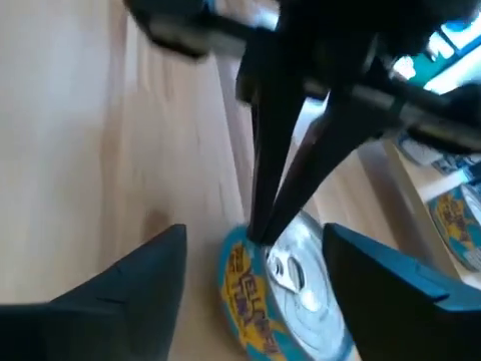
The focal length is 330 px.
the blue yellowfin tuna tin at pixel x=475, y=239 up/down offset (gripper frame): down by 94 mm
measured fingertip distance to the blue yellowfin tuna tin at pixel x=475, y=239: 277 mm
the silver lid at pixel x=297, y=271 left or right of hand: right
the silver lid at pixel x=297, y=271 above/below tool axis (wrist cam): down by 45 mm
